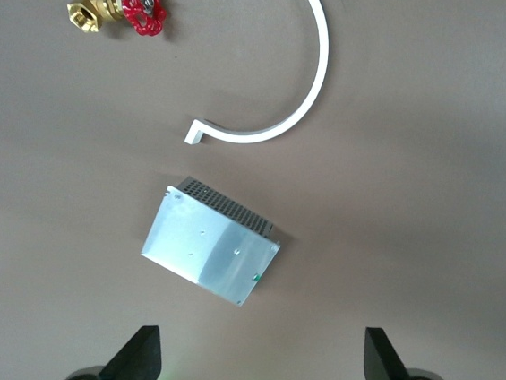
> If this photo were printed on clear film and viewed from the front, would the red-handled brass valve seen at (89, 11) be on the left or right of the white curved bracket seen at (201, 127)?
Left.
> To drag a cursor across this photo from the white curved bracket seen at (201, 127) to the red-handled brass valve seen at (89, 11), which way would you move the mouse, right or left?
Left.
